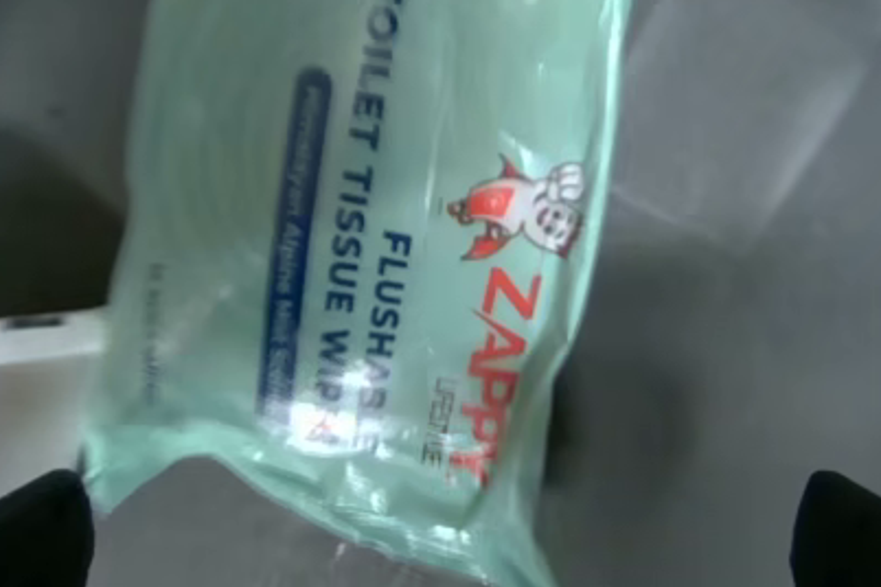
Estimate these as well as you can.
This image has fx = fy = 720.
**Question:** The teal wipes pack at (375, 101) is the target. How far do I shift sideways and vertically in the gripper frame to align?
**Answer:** 0.5 cm to the left / 5.2 cm up

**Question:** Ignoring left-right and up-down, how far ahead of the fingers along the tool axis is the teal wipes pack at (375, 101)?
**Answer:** 1.2 cm

